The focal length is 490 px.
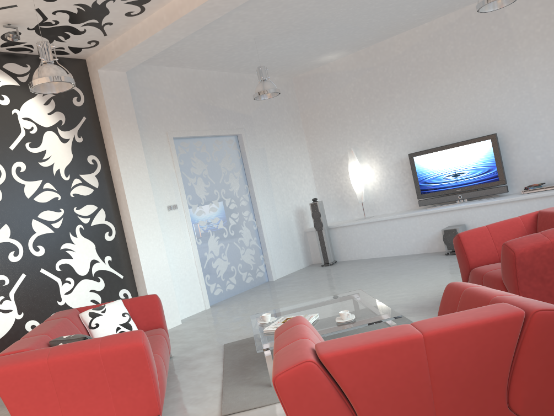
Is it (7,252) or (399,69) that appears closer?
(7,252)

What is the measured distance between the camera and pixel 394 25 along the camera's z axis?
7.43 m

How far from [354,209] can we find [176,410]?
19.8 feet

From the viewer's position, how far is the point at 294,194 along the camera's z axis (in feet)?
29.0

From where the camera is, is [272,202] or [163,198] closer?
[163,198]

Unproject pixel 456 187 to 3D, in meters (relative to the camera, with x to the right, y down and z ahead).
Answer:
(2.76, -0.32, 7.50)

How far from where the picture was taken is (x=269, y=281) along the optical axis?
8.10m

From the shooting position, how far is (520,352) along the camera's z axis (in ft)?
6.01

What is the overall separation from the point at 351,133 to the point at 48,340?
21.3 feet

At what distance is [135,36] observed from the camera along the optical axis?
17.7ft

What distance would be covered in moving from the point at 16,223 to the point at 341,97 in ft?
18.8

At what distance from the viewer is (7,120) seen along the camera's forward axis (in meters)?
5.23

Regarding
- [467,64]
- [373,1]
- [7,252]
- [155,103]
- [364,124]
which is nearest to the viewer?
[7,252]

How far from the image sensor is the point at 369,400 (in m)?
1.82

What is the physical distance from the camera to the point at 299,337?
2.16 m

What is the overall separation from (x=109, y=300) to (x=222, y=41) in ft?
11.8

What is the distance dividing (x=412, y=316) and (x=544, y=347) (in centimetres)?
273

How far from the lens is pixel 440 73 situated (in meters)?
7.63

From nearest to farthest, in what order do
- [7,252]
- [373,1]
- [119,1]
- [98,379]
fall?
[98,379], [119,1], [7,252], [373,1]

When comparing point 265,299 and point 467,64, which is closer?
point 265,299

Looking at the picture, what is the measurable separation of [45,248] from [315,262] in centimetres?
488

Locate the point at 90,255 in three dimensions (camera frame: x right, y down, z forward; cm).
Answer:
(-218, 56, 570)

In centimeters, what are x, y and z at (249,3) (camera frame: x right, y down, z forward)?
(-31, -227, 543)
